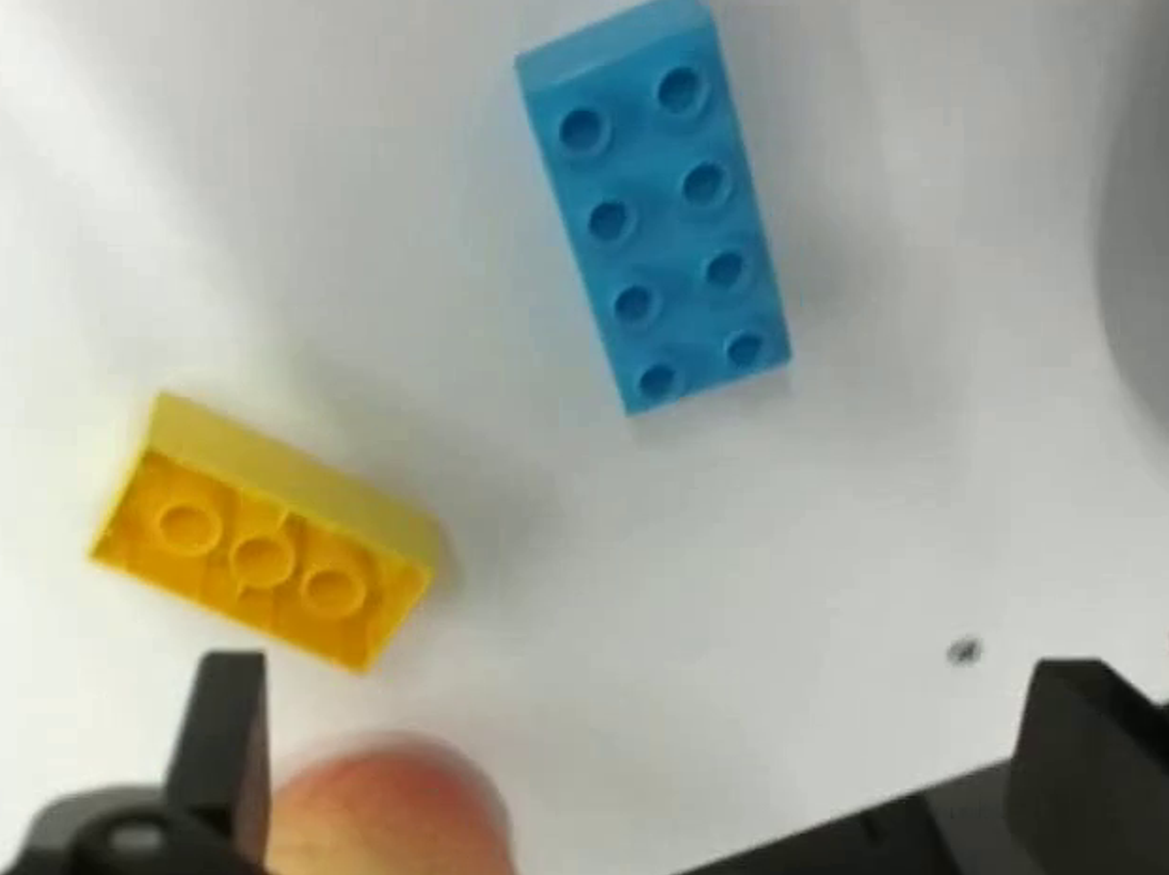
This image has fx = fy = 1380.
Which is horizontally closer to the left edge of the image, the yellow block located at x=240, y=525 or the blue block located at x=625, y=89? the yellow block
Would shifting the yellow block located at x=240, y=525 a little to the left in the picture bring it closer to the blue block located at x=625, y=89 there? no
